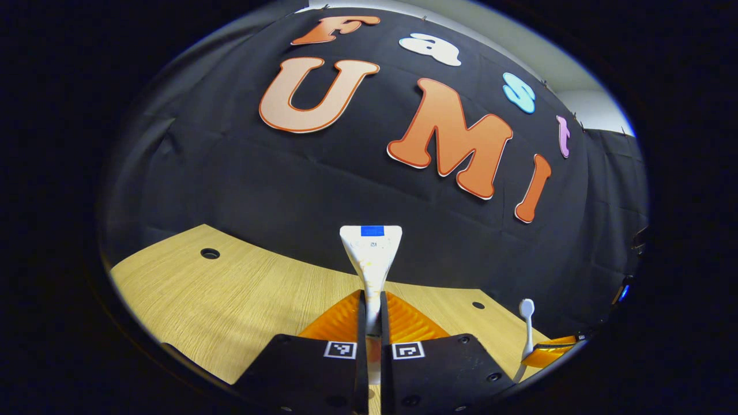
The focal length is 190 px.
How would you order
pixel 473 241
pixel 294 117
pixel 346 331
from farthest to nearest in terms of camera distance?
pixel 473 241
pixel 294 117
pixel 346 331

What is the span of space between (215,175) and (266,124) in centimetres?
23.3

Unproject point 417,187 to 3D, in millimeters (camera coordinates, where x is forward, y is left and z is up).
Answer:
(492, -136, 76)

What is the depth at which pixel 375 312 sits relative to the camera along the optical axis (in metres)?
0.11

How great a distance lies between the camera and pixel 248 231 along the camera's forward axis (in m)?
0.47

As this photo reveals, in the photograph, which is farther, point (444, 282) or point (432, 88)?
point (444, 282)

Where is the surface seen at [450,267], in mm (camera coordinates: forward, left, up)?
(570, -285, -219)

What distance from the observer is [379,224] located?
1.670 feet

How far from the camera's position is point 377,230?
0.487 ft

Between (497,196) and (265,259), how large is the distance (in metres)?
0.78

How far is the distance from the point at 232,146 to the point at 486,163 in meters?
0.78

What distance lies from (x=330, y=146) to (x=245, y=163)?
0.25 metres

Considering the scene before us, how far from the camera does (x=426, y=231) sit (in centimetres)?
52.1

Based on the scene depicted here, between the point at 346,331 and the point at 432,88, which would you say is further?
the point at 432,88

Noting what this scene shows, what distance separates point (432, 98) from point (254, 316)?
2.414ft

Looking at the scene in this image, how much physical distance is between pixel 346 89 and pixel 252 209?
465mm

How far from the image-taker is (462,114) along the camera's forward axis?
1.448 feet

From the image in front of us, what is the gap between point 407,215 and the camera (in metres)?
0.51

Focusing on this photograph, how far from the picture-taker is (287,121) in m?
0.40

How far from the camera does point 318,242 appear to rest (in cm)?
50.4

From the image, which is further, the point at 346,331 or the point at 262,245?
the point at 262,245

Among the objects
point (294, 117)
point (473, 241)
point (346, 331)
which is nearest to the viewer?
point (346, 331)

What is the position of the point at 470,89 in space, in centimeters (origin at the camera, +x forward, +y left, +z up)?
(42.8, -35.5, 48.1)
